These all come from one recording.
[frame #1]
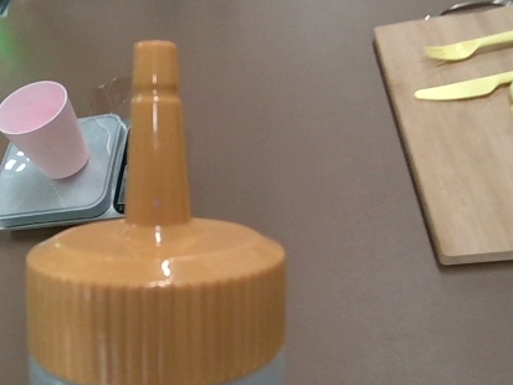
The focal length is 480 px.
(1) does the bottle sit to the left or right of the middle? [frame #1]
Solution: left
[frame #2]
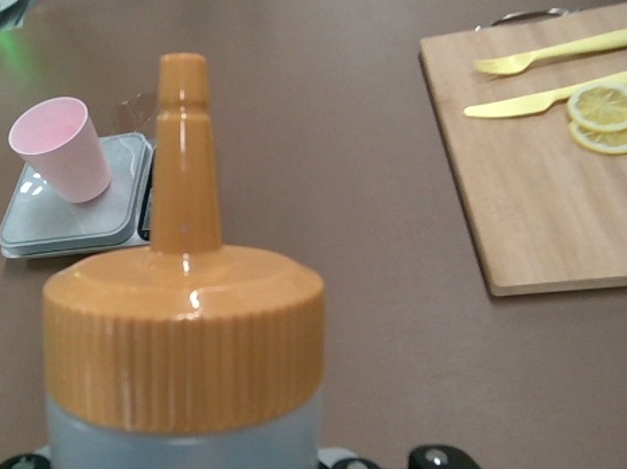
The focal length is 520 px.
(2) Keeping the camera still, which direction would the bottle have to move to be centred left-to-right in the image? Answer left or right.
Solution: right
